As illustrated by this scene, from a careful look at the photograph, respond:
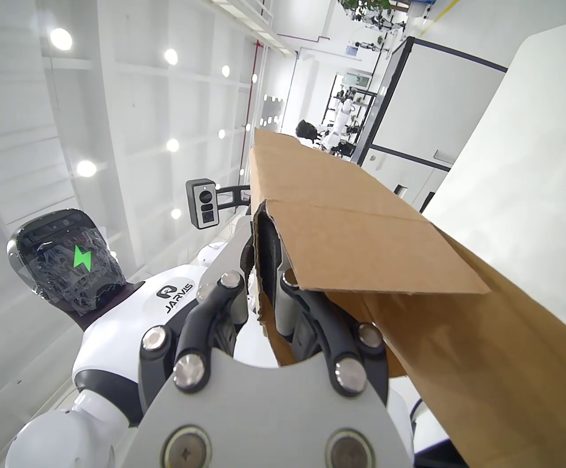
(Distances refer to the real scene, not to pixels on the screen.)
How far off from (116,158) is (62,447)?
381.5 centimetres

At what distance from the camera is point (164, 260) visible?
468.0cm

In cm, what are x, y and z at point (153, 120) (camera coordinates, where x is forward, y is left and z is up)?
(361.3, 234.5, 202.7)

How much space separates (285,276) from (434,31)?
542.7 centimetres

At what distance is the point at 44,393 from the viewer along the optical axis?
9.060 feet

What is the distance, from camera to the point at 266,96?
20.891 ft

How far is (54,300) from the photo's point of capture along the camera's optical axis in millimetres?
367

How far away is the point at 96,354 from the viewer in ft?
1.020

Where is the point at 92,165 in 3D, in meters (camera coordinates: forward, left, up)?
(2.817, 2.722, 0.964)

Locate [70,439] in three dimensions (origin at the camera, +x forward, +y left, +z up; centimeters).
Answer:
(23.3, 27.0, -26.3)

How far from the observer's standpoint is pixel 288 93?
6.247 metres

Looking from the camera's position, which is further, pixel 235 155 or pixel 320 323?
pixel 235 155

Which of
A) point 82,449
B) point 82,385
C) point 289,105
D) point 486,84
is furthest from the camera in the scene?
point 289,105

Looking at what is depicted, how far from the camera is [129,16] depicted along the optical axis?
265.8 centimetres

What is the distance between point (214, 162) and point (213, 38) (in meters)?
2.667

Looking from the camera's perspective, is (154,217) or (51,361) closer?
(51,361)

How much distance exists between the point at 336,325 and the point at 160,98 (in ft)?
15.964

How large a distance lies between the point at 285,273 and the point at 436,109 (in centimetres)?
98.5

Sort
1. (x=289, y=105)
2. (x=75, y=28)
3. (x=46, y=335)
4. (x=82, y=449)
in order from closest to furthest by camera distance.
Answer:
(x=82, y=449) → (x=75, y=28) → (x=46, y=335) → (x=289, y=105)

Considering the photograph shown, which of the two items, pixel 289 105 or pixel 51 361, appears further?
pixel 289 105

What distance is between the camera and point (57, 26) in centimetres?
193.9

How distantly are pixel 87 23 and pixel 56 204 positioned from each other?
7.606 feet

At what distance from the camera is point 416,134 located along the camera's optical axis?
31.48 inches
